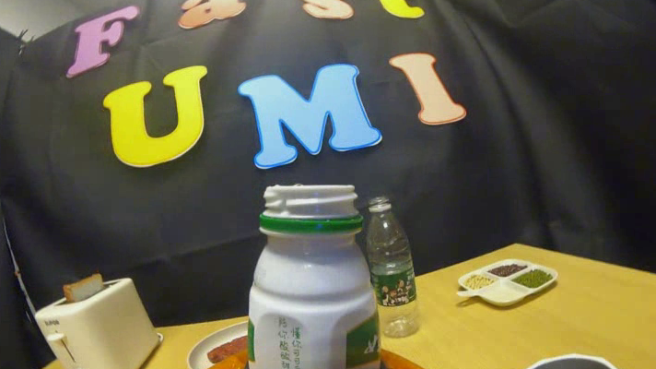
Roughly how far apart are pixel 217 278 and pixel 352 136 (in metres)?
0.546

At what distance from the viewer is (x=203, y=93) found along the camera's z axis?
742 mm

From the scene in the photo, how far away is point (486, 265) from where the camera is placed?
1.863 feet

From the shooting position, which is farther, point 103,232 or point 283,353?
point 103,232

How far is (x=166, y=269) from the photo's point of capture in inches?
24.70

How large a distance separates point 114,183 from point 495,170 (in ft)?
3.678

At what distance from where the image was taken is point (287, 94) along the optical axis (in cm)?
79.9

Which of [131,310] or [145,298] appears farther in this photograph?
[145,298]

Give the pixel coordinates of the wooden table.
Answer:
(642, 322)

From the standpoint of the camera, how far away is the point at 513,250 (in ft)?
2.081

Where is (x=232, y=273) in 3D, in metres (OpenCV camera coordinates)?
(-0.230, 0.238, 0.669)

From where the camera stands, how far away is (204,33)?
788 millimetres

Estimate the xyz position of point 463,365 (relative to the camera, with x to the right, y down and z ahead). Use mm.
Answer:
(151, 215, 245)

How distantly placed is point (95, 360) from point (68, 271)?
0.500m

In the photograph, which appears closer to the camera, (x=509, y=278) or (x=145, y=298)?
(x=509, y=278)

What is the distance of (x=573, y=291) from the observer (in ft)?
1.070

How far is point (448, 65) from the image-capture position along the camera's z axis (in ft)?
3.072

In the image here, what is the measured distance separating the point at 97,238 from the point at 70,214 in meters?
0.118
